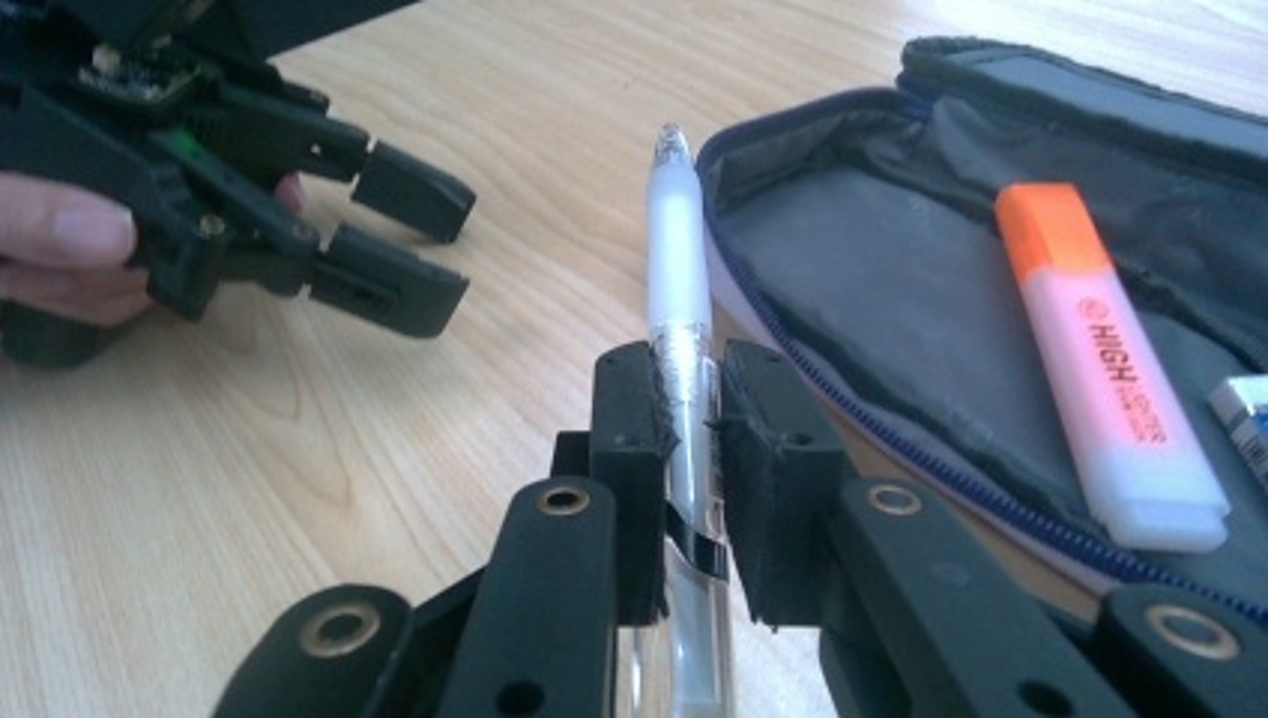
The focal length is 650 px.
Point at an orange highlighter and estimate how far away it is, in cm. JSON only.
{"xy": [1155, 498], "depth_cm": 14.3}
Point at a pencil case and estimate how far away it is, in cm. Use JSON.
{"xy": [859, 276], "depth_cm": 21.4}
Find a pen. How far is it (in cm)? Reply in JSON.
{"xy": [680, 315], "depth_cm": 9.7}
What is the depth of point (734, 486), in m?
0.09
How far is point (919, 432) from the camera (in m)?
0.16
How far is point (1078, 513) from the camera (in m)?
0.15
